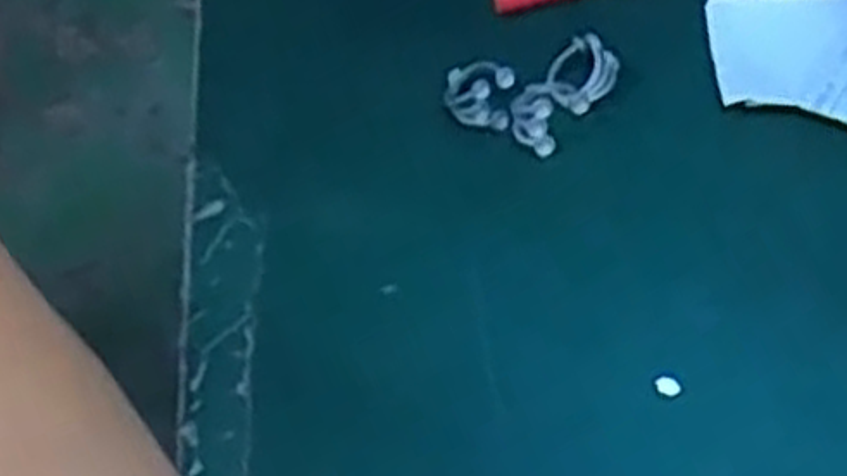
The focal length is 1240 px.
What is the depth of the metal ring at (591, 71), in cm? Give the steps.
Endpoints: (554, 103), (610, 48)
Real size ≈ 2.5 cm
Size in the image = √((610 - 554)² + (103 - 48)²) = 78 px
Distance = focal length × real size / size in the image = 1240 × 2.5 / 78 = 39.7 cm
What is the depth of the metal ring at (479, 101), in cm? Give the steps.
Endpoints: (445, 84), (515, 84)
Real size ≈ 2.3 cm
Size in the image = 515 - 445 = 70 px
Distance = focal length × real size / size in the image = 1240 × 2.3 / 70 = 40.7 cm
